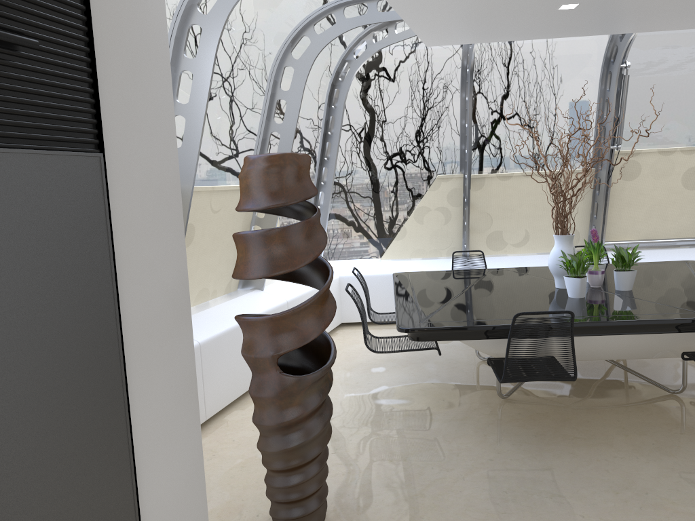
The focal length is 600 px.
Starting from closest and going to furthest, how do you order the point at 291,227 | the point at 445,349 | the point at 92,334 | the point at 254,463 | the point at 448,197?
the point at 92,334 → the point at 291,227 → the point at 254,463 → the point at 445,349 → the point at 448,197

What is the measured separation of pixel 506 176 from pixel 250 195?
4995 mm

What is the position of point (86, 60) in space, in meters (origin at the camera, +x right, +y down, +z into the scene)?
(-0.80, -0.61, 1.84)

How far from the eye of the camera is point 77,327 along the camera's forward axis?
1775 millimetres

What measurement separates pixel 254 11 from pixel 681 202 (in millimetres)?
5449

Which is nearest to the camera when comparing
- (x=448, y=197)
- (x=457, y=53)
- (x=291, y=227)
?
(x=291, y=227)

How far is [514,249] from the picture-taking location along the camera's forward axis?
7472mm

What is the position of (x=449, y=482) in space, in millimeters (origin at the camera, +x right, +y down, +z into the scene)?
(568, 1235, 3345)

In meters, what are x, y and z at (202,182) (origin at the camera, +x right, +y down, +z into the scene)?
(-1.15, -0.62, 4.79)

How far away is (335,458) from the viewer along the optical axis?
3.72 metres

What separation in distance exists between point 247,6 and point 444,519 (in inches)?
146

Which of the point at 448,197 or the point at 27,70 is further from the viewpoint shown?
the point at 448,197

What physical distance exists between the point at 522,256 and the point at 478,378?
2597 mm

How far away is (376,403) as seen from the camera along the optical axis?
4.62 m

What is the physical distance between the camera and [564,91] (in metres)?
6.75

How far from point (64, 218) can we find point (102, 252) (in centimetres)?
18

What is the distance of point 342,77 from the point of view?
6.73m

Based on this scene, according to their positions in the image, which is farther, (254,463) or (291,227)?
(254,463)

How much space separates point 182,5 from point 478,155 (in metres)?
4.15

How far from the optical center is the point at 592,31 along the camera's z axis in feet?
17.3

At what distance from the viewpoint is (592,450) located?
12.0 feet

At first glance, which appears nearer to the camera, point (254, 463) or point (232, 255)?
point (254, 463)

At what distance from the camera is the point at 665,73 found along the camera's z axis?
662 centimetres
